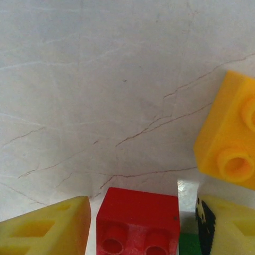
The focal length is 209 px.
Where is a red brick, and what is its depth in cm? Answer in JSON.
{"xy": [139, 220], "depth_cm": 7.7}
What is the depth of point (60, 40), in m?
0.075
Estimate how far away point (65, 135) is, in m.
0.088
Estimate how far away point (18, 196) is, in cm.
10.5
